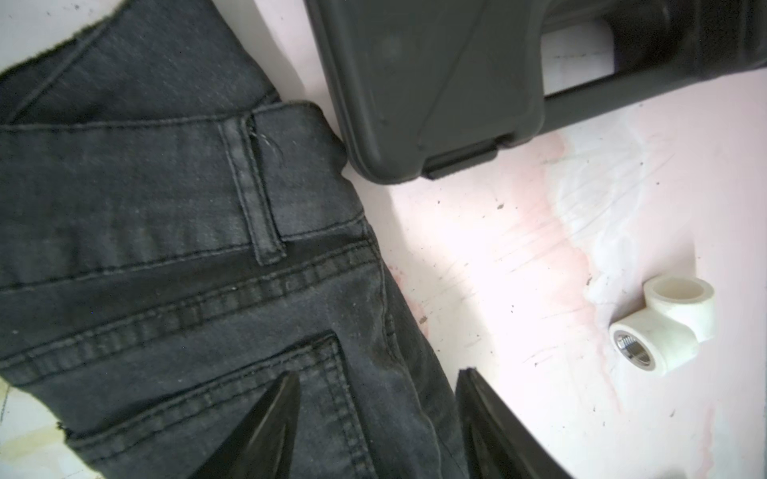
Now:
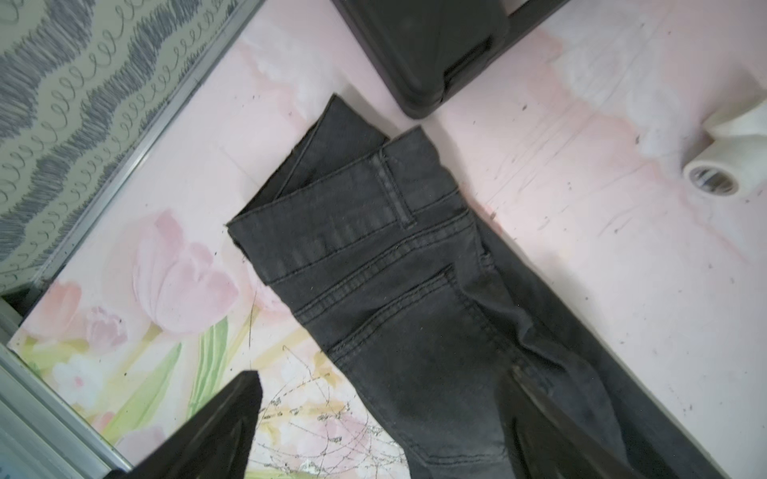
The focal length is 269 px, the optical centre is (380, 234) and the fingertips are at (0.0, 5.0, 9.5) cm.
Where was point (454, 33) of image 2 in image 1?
[463, 105]
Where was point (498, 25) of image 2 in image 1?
[526, 123]
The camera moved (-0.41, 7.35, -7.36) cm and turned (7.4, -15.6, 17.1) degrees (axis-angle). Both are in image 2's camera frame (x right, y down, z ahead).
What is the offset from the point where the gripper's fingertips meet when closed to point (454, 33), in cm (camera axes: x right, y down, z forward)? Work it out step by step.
Same point in image 1: (463, 105)
Lens distortion: small, but non-square pixels can throw off triangulation
Depth by eye ≈ 16.1 cm
Right of the camera ≈ 4.5 cm
Down from the camera ≈ -11.3 cm
From the fingertips = (right, down, depth) - fingertips = (4.5, -11.3, 16.1) - (0.0, 5.0, 9.5) = (4.5, -16.3, 6.6) cm
Between the fingers? no
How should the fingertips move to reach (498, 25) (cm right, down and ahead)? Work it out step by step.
Same point in image 1: (526, 123)
Lens distortion: small
With the camera's turn undone = (526, 123) rotated by (-7.4, 15.6, -17.1) degrees = (582, 91)
Parallax in x = 582 - 498 = 84 px
Pixels from centre = 582 - 380 = 202 px
Depth = (focal length · move right - pixels from centre · move ahead) / parallax = (269 · (-0.41) - 202 · (-7.36)) / 84 = (-110.29 - (-1486.72)) / 84 = 1376.43 / 84 = 16.4 cm
Right of the camera ≈ 7.3 cm
Down from the camera ≈ -12.0 cm
From the fingertips = (right, down, depth) - fingertips = (7.3, -12.0, 16.4) - (0.0, 5.0, 9.5) = (7.3, -17.0, 6.9) cm
Between the fingers? no
